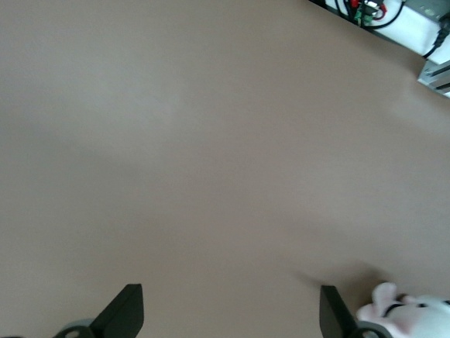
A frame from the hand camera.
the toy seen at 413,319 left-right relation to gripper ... right
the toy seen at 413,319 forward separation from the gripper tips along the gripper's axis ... 0.276 metres
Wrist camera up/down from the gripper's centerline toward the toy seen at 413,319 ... down
